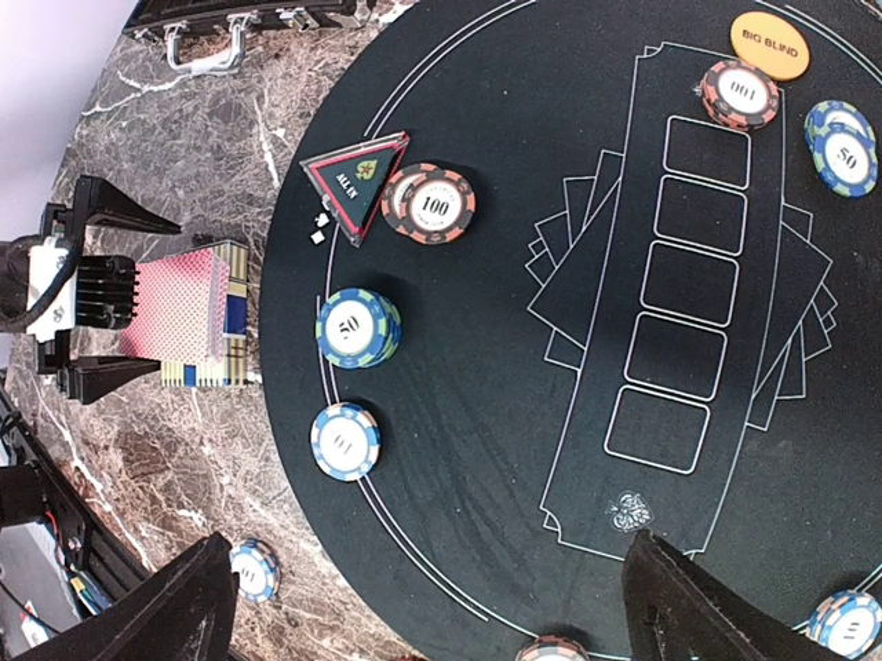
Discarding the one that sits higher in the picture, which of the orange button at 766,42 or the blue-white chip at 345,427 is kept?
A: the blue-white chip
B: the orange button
A

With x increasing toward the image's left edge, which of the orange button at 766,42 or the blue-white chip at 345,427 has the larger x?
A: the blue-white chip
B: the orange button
A

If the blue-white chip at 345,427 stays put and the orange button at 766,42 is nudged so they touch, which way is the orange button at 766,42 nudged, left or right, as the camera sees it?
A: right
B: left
B

